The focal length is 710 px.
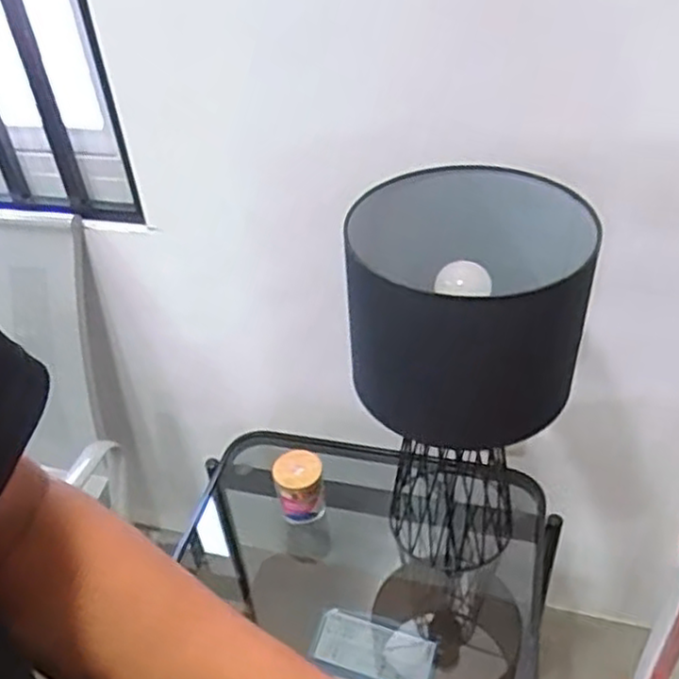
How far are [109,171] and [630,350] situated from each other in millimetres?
871

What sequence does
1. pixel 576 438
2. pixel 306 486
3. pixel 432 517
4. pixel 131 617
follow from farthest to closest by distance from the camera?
1. pixel 576 438
2. pixel 432 517
3. pixel 306 486
4. pixel 131 617

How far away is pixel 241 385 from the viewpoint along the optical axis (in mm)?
1260

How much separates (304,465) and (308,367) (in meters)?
0.214

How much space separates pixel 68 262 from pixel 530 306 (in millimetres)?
804

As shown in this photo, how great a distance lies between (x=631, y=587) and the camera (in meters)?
1.307

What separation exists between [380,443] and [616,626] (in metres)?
0.688

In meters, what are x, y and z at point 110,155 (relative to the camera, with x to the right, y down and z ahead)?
(-0.382, -0.308, 1.175)

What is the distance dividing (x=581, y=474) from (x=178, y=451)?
74.9 centimetres

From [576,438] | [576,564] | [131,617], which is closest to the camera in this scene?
[131,617]

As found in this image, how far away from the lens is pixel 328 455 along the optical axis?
3.762ft

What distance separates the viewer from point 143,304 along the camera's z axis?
125.8cm

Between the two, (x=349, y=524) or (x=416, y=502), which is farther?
(x=349, y=524)

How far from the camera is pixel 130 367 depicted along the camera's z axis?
53.57 inches

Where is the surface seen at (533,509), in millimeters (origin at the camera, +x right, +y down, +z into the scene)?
(284, 250, 1060)

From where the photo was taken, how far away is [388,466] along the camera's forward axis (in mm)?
1106

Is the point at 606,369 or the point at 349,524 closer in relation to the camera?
the point at 606,369

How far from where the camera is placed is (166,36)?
902 mm

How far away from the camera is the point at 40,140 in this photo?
1.207 meters

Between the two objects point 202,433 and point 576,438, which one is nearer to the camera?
point 576,438

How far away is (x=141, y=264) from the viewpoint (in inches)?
47.12

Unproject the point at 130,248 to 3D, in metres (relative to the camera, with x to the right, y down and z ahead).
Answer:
(-0.351, -0.153, 1.182)

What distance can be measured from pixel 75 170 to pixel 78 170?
0.097ft
